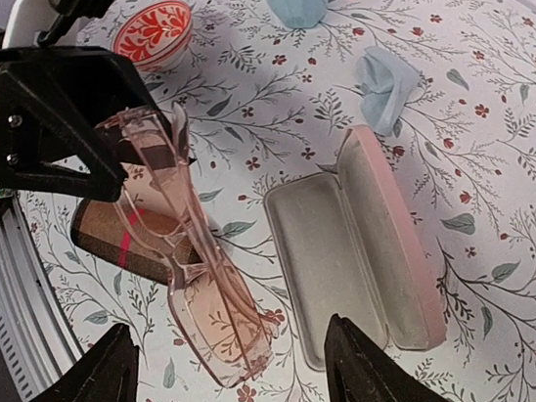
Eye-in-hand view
Aligning the claw with the blue cloth @ (388, 79) in the tool frame takes 162 mm right and 40 mm up.
To bring the tool in line with the case @ (349, 250), nudge it right.
For the fingertips to be even with the blue cloth @ (388, 79), the arm must advance 244 mm.
